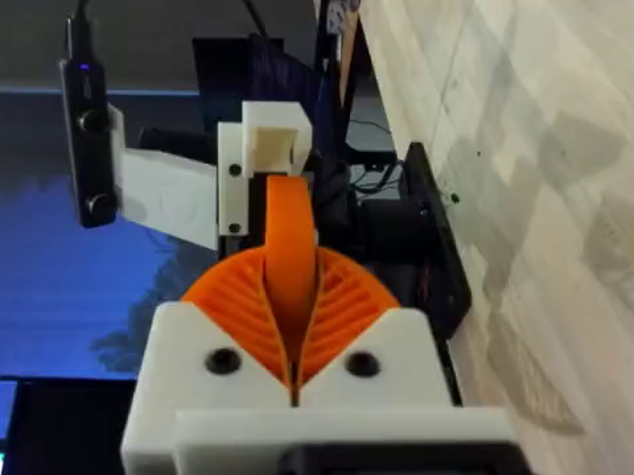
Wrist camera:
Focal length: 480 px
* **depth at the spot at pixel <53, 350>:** 2.150 meters
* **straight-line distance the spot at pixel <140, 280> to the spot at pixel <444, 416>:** 2.469 meters
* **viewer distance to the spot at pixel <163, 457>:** 0.112 meters
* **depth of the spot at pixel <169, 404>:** 0.124 meters
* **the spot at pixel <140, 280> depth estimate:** 2.395 meters
